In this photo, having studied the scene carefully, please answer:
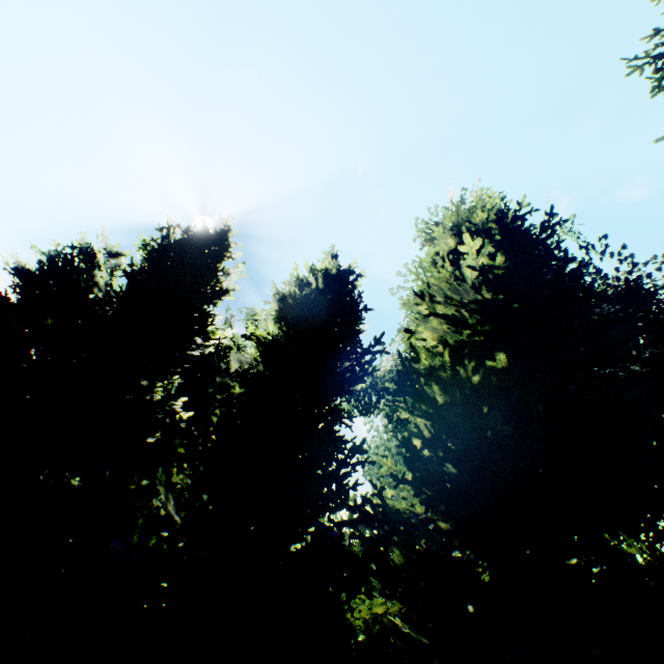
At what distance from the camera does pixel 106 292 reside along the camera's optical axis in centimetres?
941

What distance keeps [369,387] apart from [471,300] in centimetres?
1249

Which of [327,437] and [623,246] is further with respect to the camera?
[623,246]

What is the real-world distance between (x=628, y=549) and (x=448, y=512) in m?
4.24

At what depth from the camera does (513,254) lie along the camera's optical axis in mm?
9422

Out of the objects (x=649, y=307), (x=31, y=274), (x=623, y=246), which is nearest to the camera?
(x=31, y=274)

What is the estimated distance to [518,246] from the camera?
9.31 metres

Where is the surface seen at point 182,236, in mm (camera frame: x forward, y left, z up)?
(12500, 5645, 3613)

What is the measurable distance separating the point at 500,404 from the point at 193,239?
10.9 meters

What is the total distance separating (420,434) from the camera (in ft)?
21.3

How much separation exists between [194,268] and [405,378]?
787 cm

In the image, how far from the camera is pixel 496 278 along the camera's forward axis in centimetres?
812

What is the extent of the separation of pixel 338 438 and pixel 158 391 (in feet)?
21.2

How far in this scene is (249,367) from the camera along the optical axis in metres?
8.05

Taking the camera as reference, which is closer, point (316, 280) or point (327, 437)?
point (327, 437)

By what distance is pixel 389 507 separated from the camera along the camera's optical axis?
612cm

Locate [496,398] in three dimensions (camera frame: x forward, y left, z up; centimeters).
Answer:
(628, -311, -127)

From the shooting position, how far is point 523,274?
25.4 ft

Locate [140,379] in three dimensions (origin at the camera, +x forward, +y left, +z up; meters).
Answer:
(8.62, 4.97, -1.23)

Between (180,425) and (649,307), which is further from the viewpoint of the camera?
(649,307)

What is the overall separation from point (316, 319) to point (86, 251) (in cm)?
996

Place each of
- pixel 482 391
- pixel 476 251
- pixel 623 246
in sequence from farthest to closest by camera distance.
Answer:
pixel 623 246 → pixel 476 251 → pixel 482 391

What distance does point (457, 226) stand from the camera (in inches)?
412
